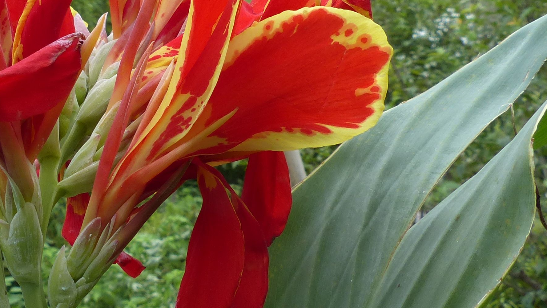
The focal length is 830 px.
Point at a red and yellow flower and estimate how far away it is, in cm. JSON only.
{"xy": [224, 88], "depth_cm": 23.3}
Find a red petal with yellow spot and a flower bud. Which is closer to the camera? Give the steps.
Red petal with yellow spot: pixel (199, 42), depth ~ 22.0 cm
Flower bud: pixel (23, 244), depth ~ 24.4 cm
Depths: 22.0 < 24.4
Closer to the camera: red petal with yellow spot
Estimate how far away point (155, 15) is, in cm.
25.6
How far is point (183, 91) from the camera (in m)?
0.225
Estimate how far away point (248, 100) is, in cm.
23.4
